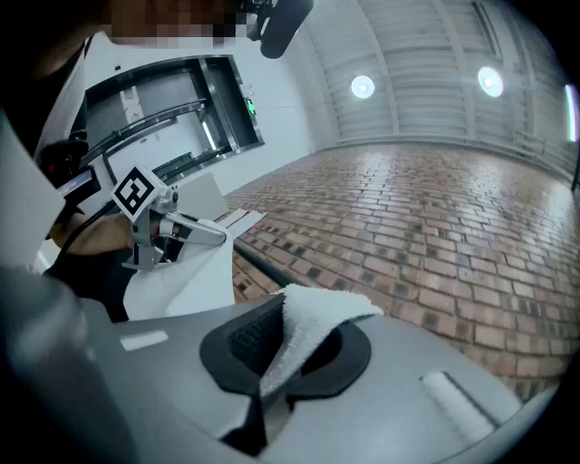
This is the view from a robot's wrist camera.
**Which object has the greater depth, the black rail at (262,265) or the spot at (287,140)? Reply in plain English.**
Seen from the camera, of the black rail at (262,265) and the spot at (287,140) the further one is the spot at (287,140).

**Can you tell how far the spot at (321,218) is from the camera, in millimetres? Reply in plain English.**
The estimated depth of the spot at (321,218) from the camera is 694 millimetres.

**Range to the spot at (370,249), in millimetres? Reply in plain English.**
The spot at (370,249) is at a depth of 445 millimetres.

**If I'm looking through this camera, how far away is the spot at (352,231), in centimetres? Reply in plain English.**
In camera coordinates, the spot at (352,231) has a depth of 54.7 centimetres.

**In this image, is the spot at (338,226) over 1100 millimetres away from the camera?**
No.

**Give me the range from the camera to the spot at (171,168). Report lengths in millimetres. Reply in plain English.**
Measured from the camera, the spot at (171,168) is 1588 millimetres away.

